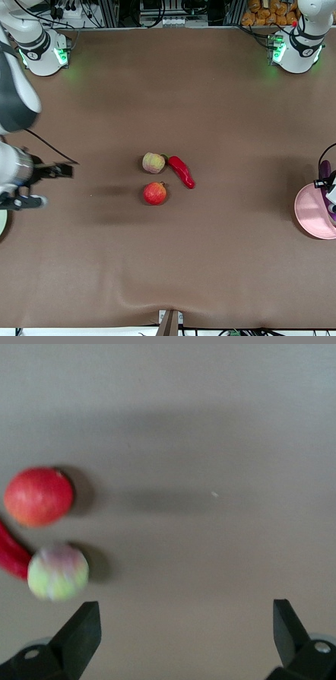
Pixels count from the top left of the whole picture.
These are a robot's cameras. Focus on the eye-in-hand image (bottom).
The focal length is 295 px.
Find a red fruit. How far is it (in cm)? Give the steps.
Pixel: (38, 497)
Endpoints: (15, 520), (63, 472)
Size in the image = sqrt((63 - 15)**2 + (520 - 472)**2) = 68 px
Actual size ~ 8.2 cm
Depth = focal length * actual size / size in the image = 295 * 8.2 / 68 = 35.6 cm
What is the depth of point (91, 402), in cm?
37.0
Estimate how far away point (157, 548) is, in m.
0.425
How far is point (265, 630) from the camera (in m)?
0.444
